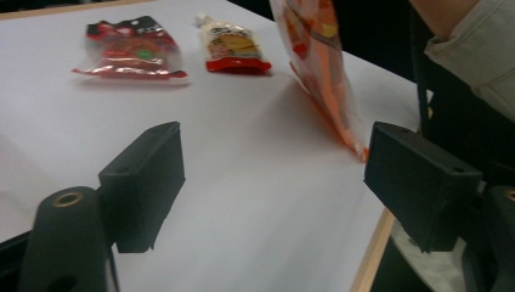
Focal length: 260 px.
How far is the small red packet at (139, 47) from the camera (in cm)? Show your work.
True span ~ 11.5 cm
Opposite edges: (86, 47), (177, 47)
Apparent span = 177 - 86 = 91 px
Distance from the camera = focal length * true span / apparent span = 260 * 11.5 / 91 = 32.9 cm
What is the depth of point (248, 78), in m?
0.362
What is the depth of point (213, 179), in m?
0.227
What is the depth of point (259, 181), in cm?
23.5
